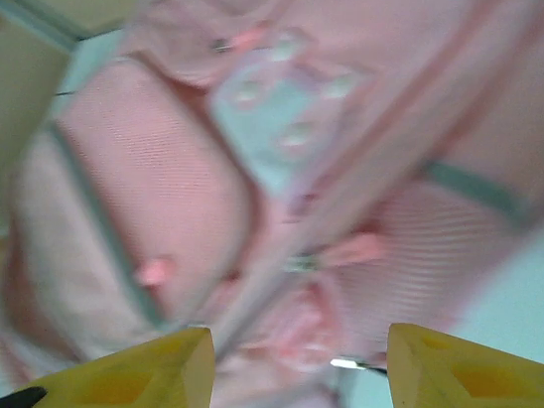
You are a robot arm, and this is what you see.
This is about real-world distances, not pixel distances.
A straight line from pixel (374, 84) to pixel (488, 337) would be 133 millimetres long.
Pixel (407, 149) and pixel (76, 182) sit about 249 millimetres from each other.
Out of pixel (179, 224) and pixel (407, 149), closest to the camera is pixel (407, 149).
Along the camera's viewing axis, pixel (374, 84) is 197 millimetres out.
